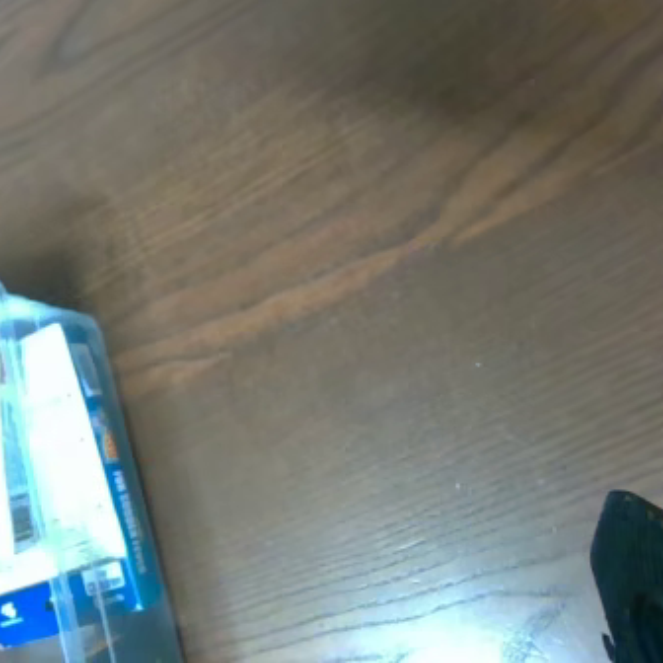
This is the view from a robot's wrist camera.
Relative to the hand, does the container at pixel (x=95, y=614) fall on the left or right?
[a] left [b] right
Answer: a
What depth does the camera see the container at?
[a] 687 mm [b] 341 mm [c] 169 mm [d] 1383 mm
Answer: b
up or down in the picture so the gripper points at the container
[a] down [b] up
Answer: a
